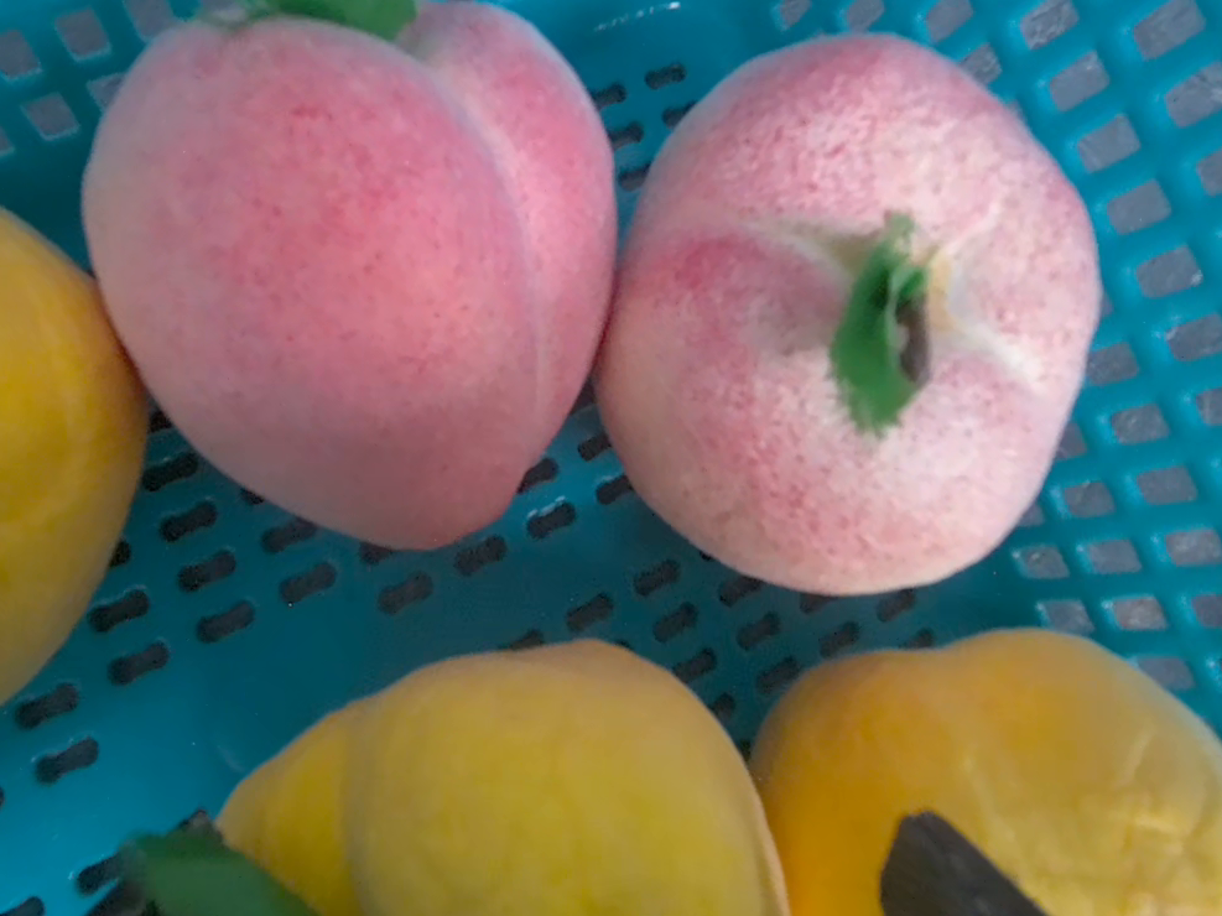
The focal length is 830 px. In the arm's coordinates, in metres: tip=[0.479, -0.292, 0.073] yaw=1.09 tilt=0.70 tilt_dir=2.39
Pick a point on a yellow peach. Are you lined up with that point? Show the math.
Yellow peach: pixel (504, 891)
Going straight down, the gripper lands at: (555, 853)
Gap right in the image ~ -0.008 m
Gap up in the image ~ -0.001 m
Image right, in the arm's axes = (cos(yaw), sin(yaw)) = (cos(1.09), sin(1.09)) = (0.462, 0.887)
Image up, in the arm's axes = (-sin(yaw), cos(yaw)) = (-0.887, 0.462)
Move = gap right * image right + gap up * image up = -0.008 * (0.462, 0.887) + (-0.001) * (-0.887, 0.462) = (-0.003, -0.008) m
Target = tip + move = (0.479, -0.292) + (-0.003, -0.008) = (0.476, -0.300) m
Length of the move = sqrt((-0.003)**2 + (-0.008)**2) = 0.009 m
Lined up (within 0.02 m)? 0.009 < 0.02, so yes
